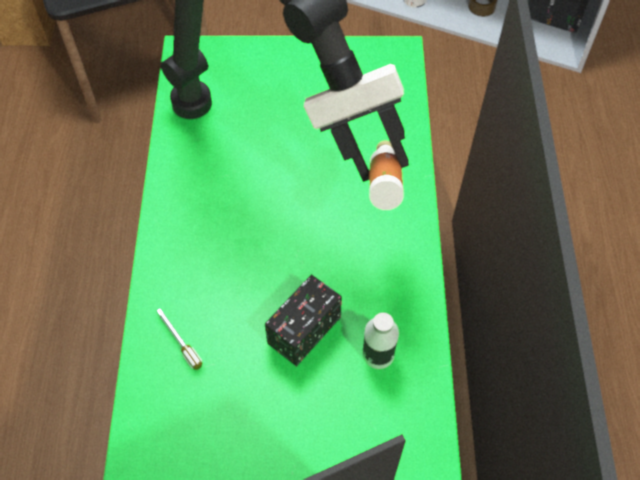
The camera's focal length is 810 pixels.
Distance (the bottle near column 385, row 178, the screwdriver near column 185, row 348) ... 1.5 feet
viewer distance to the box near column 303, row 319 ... 4.2 feet
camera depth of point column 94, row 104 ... 8.2 feet
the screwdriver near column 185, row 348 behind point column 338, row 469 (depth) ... 1.8 feet
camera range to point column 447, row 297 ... 7.4 feet
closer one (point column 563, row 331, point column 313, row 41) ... point column 313, row 41
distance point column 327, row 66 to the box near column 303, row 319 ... 1.3 feet
